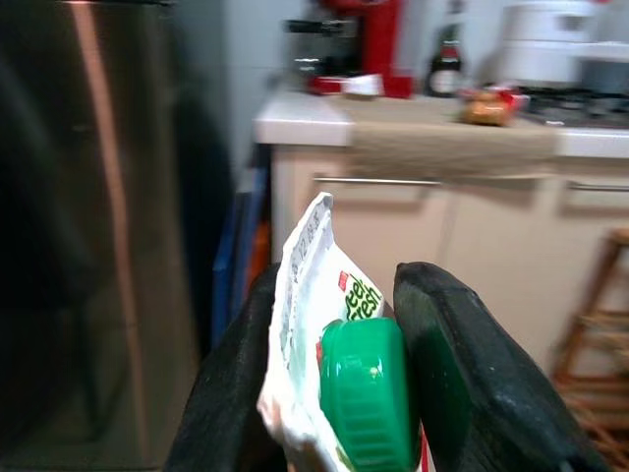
Q1. the point at (469, 160) vs the green cap near (334, 365), which is further away
A1. the point at (469, 160)

Q2. the point at (241, 286) vs the point at (438, 100), which is further away
A2. the point at (438, 100)

Q3. the point at (228, 34) vs the point at (394, 168), which is further away
A3. the point at (228, 34)

Q4. the point at (347, 328) vs the point at (584, 187), which is further away
A4. the point at (584, 187)

Q5. I need the actual distance from the point at (469, 160) to the green cap near (334, 365), not the on-screen one. Give it in metres.
A5. 0.617 m

